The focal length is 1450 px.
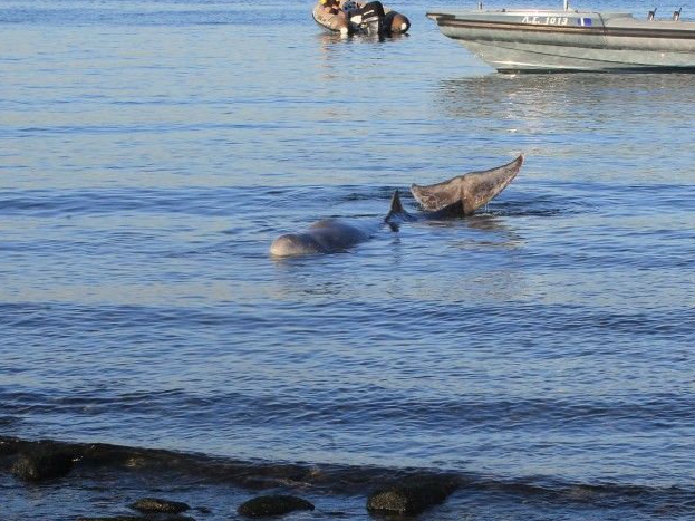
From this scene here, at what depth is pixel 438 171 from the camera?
19.3 metres

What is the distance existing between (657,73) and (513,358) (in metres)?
22.9

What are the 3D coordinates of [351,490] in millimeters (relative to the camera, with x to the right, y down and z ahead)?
(23, 1198, 7530)

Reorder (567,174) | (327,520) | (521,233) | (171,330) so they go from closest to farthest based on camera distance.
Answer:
1. (327,520)
2. (171,330)
3. (521,233)
4. (567,174)

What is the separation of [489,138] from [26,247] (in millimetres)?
9899

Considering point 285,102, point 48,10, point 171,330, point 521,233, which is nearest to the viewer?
point 171,330

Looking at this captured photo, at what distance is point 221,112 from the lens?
2665 centimetres

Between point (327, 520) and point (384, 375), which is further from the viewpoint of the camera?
point (384, 375)

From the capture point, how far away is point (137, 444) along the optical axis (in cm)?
836

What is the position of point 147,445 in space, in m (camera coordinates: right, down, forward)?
(-1.14, 1.06, 8.35)

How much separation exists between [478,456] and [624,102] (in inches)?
803

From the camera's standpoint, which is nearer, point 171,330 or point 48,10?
point 171,330

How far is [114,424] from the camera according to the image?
28.8 ft

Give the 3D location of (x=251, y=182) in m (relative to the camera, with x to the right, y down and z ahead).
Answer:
(-1.23, -1.00, 18.62)

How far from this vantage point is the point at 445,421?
868cm

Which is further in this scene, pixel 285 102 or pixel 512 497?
pixel 285 102

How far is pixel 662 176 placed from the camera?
1877 centimetres

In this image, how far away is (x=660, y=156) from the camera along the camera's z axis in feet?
67.9

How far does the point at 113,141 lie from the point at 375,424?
48.6 ft

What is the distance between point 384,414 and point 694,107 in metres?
19.2

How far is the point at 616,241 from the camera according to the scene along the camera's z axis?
14331 millimetres

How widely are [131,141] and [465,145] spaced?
5236mm

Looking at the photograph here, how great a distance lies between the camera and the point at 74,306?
39.0 ft
